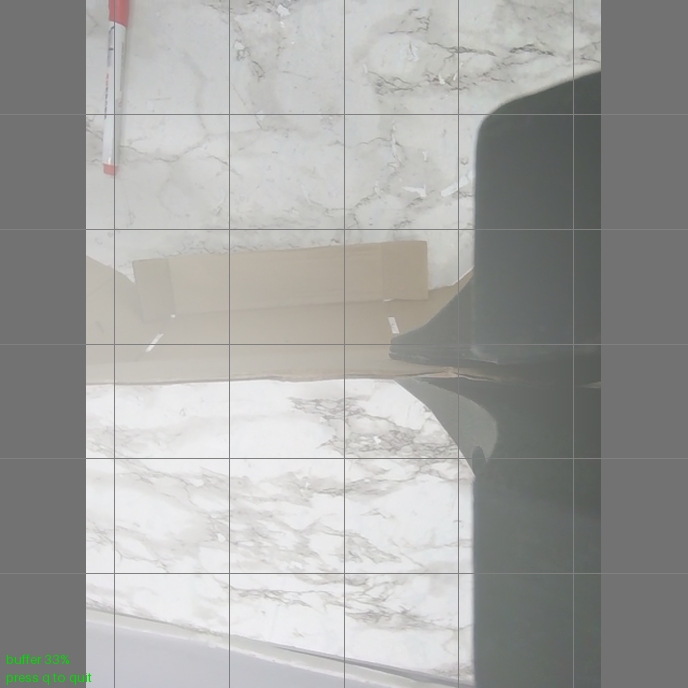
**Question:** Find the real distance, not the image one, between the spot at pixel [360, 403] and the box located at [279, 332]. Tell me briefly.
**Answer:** roughly 120 millimetres

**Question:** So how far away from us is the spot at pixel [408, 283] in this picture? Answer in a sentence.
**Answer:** Its depth is about 329 millimetres.

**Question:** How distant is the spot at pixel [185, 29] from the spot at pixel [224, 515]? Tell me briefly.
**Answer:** 424 millimetres or so.

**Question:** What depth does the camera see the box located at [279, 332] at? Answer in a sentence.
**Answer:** The depth is 302 millimetres.

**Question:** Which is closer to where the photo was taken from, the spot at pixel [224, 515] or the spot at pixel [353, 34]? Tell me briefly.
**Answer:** The spot at pixel [353, 34], it seems.

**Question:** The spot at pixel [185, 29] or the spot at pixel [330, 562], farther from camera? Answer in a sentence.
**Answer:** My answer is the spot at pixel [330, 562].

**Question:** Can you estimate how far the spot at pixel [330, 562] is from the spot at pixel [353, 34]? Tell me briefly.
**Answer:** Looks like 481 millimetres.

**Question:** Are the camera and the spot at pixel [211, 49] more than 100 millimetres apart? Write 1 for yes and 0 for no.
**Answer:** 1

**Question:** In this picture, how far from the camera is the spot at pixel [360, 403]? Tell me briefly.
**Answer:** Close to 385 millimetres.

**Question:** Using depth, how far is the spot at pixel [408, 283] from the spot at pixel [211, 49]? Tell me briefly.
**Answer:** roughly 220 millimetres

